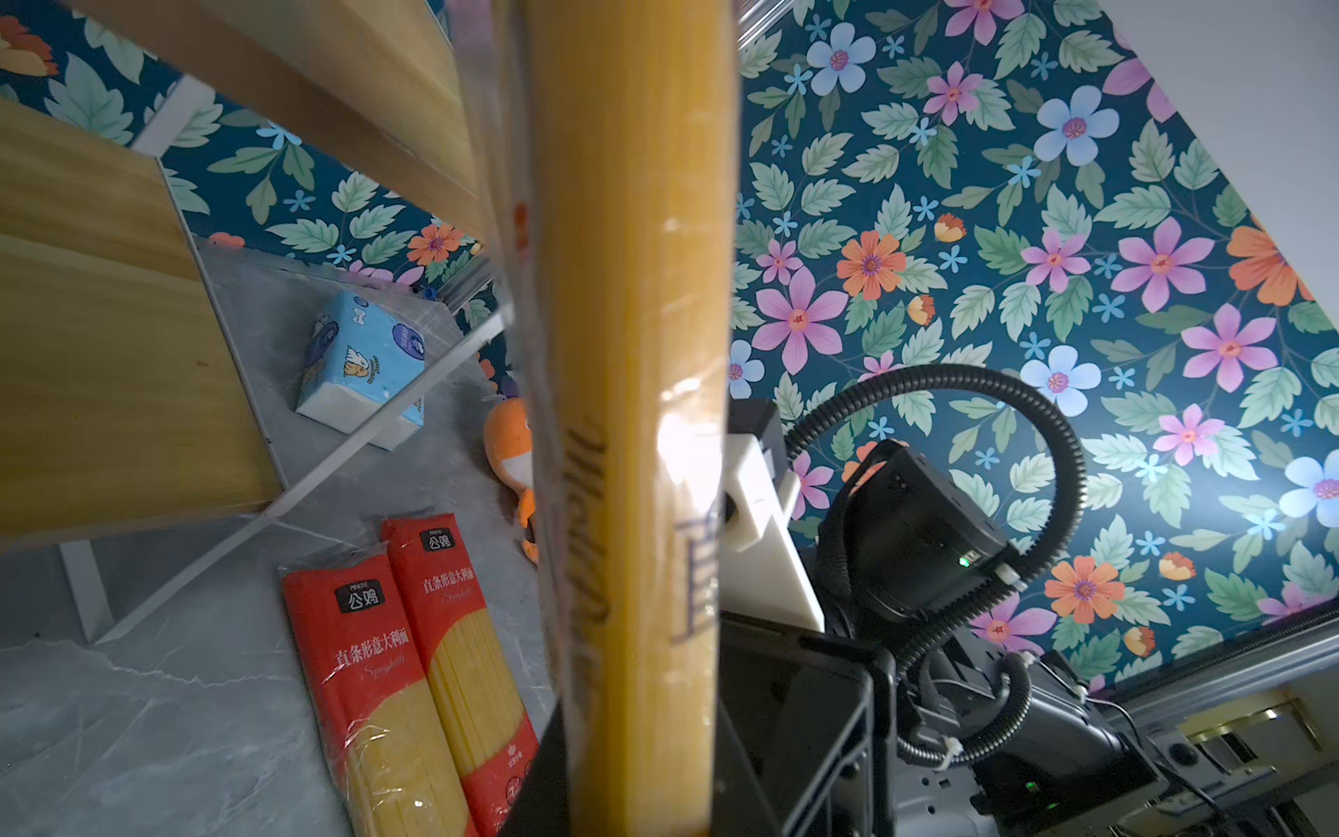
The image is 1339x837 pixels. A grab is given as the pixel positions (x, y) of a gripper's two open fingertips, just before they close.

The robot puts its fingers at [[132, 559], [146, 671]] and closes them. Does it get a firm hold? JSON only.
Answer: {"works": true}

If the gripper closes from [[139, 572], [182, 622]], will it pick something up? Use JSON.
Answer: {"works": true}

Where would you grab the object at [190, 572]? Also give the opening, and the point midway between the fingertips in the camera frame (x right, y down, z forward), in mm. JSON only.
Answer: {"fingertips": [[125, 652], [211, 529]], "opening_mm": 81, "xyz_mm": [-286, 91, 284]}

